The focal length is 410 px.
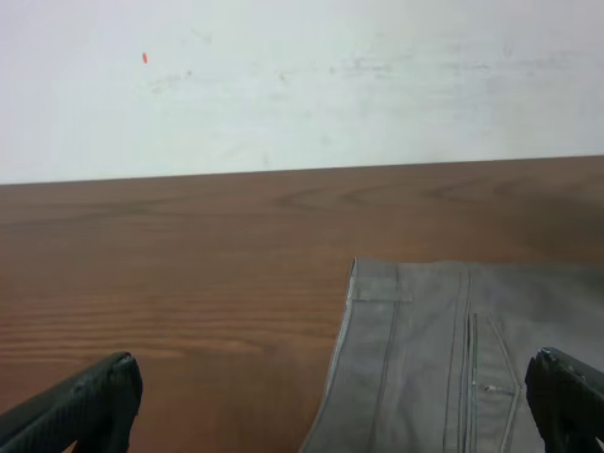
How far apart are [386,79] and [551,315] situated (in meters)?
0.35

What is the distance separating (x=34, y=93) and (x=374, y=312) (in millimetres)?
499

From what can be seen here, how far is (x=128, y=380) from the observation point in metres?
0.09

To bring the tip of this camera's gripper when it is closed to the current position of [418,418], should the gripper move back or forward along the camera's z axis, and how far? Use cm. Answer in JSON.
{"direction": "forward", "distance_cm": 16.4}

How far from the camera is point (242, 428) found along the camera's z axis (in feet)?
0.87

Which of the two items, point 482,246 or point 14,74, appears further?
point 14,74

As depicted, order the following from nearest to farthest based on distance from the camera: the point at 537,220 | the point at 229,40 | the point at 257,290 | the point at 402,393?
the point at 402,393 → the point at 257,290 → the point at 537,220 → the point at 229,40

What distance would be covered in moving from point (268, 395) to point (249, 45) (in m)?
0.41

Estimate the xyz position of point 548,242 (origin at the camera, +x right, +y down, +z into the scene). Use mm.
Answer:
(261, 17, 412)

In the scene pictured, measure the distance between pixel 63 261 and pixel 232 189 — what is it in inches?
8.25

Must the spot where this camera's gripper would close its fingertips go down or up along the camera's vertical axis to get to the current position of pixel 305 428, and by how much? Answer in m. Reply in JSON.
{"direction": "down", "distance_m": 0.095}

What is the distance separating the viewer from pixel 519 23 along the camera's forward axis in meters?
0.49

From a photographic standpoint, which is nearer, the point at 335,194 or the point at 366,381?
the point at 366,381

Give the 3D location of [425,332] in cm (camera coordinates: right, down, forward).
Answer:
(9.9, 8.5, 31.9)

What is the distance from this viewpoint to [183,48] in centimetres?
50.8

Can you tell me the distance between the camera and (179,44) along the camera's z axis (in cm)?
50.6

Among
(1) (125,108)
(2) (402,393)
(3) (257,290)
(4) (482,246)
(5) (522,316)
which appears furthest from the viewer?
(1) (125,108)

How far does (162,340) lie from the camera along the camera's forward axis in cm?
33.4

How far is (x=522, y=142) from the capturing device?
0.57 metres

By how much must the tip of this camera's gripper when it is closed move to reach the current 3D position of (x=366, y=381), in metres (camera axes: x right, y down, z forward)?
(0.039, 0.076, 0.190)

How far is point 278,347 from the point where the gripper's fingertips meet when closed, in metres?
0.23

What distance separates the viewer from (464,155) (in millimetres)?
581

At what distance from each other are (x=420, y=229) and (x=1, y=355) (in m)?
0.39

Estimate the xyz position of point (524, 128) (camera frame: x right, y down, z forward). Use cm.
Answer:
(31.9, -14.0, 56.2)

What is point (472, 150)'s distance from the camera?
22.73 inches

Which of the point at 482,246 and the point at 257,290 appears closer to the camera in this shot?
the point at 257,290

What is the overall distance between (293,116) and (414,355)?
1.185 feet
